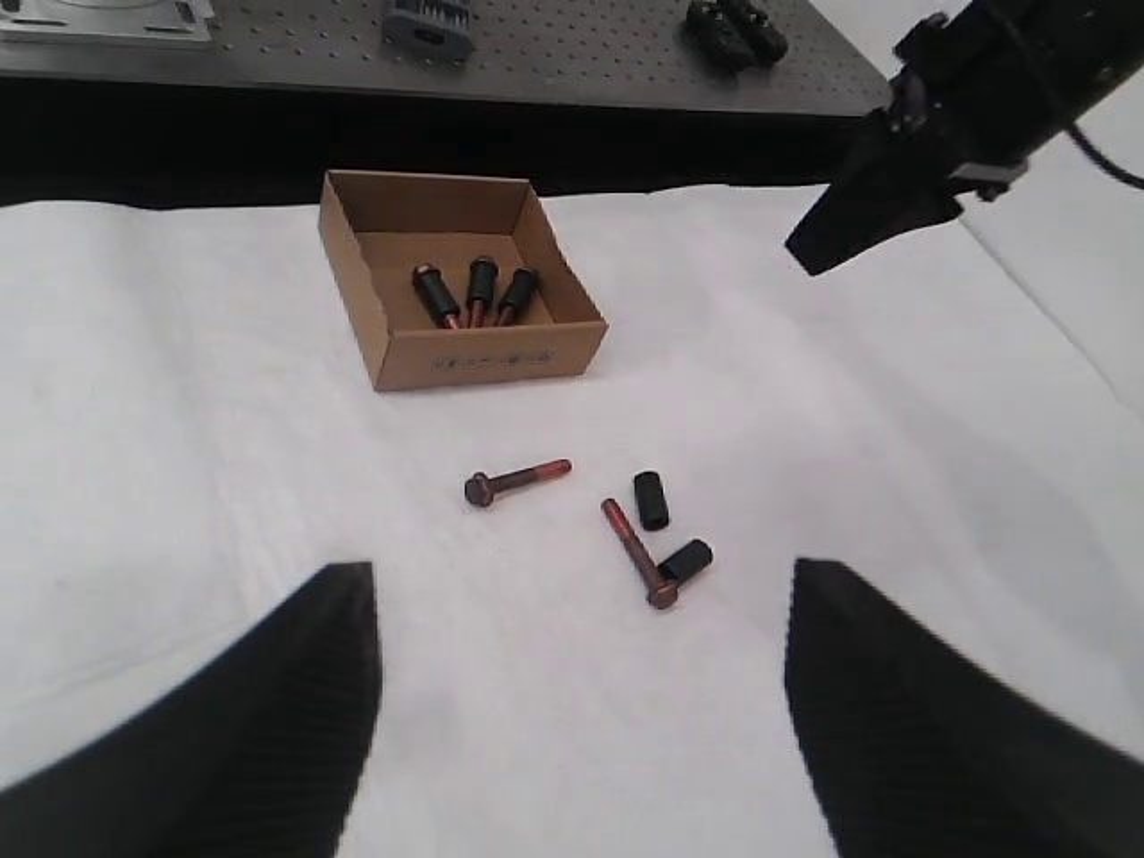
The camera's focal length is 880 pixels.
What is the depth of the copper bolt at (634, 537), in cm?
54.0
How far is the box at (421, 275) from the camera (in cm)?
60.9
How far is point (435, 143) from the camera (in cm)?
71.0
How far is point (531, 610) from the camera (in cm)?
49.1
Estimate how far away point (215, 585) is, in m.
0.441
